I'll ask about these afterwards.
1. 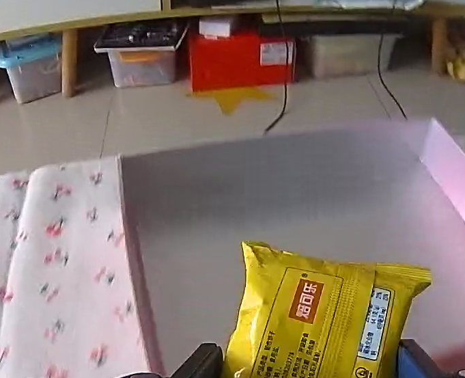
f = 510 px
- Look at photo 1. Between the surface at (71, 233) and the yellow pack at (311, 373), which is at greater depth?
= surface at (71, 233)
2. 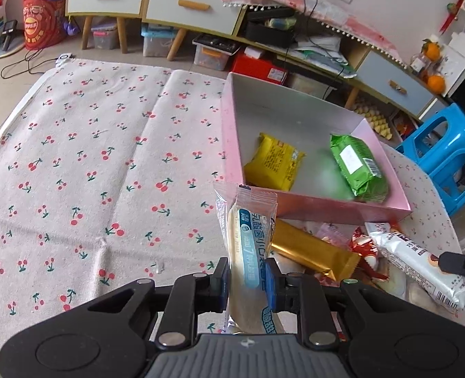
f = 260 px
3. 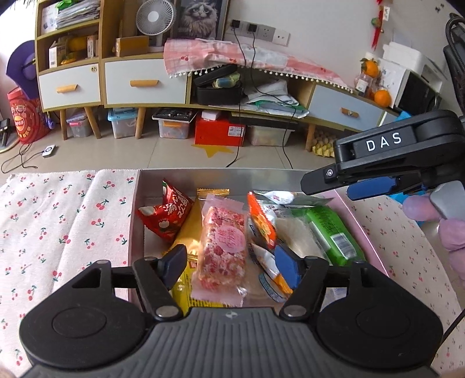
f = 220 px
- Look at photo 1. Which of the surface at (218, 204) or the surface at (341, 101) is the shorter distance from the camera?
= surface at (218, 204)
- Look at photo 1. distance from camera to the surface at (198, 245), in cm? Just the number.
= 33.2
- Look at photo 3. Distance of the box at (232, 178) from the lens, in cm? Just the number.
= 26.7
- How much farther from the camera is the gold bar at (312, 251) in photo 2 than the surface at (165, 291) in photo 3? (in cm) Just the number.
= 14.0
